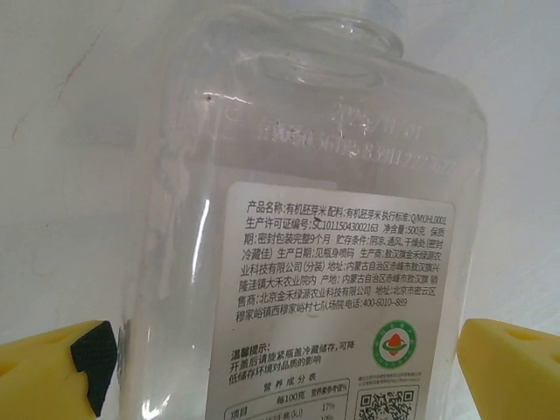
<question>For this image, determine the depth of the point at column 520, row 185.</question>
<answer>About 12.3 cm.</answer>
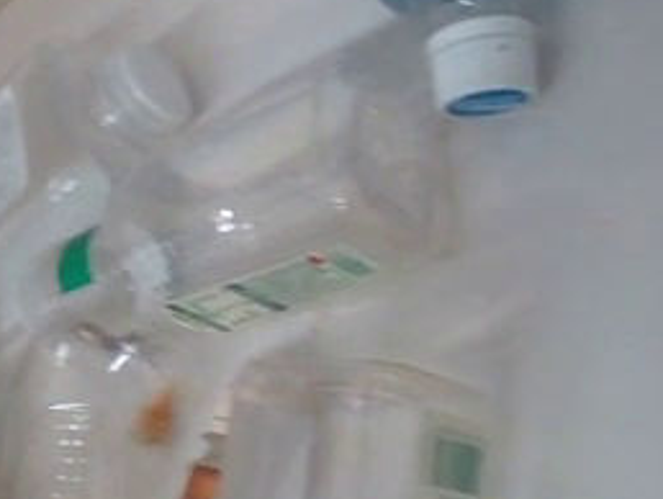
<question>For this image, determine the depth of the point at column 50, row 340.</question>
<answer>About 35.7 cm.</answer>
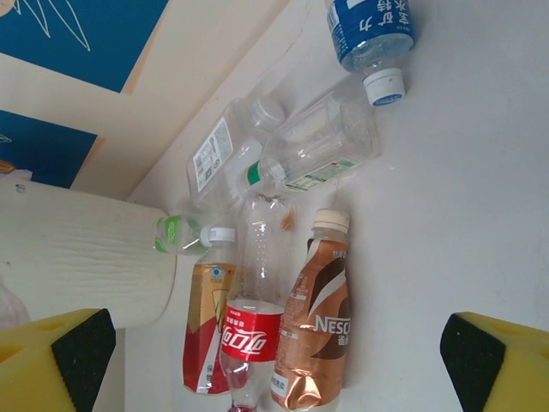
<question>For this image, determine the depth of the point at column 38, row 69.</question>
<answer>About 47.7 cm.</answer>
